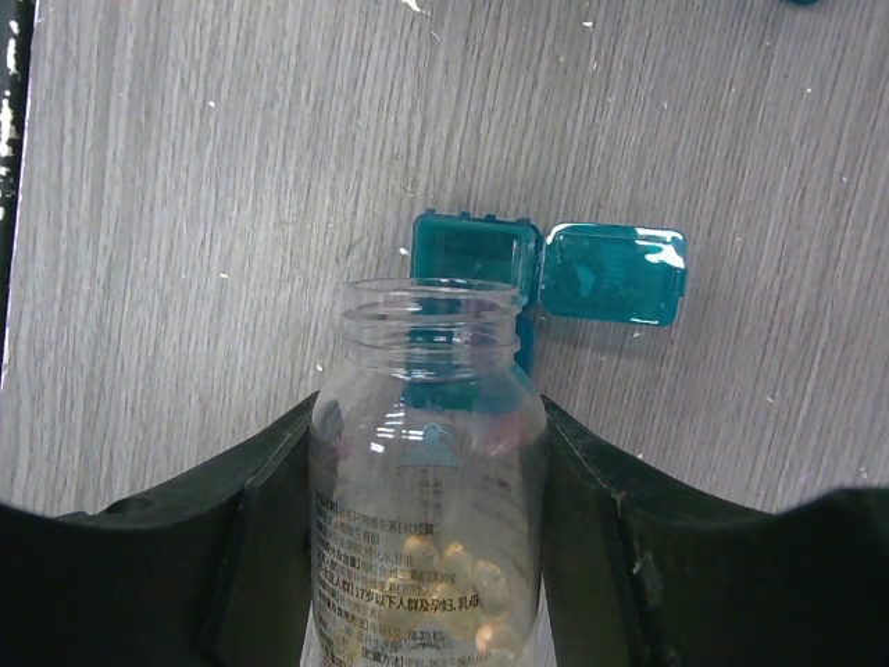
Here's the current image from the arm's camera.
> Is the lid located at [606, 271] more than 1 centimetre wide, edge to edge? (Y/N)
Y.
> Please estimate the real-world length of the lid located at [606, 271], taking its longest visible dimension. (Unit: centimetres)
4.0
